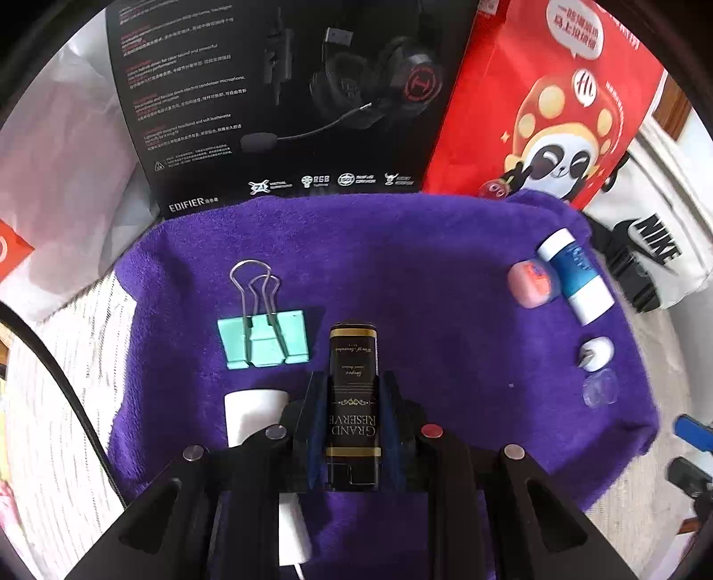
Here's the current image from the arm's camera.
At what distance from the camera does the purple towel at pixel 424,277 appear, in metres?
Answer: Close to 0.166 metres.
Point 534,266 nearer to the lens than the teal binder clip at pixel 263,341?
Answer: no
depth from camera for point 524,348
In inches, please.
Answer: Its depth is about 6.0 inches.
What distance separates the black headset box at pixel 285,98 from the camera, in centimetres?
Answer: Approximately 11.9 centimetres.
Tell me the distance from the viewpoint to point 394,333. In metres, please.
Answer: Approximately 0.147 metres.
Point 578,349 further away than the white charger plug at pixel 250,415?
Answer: yes
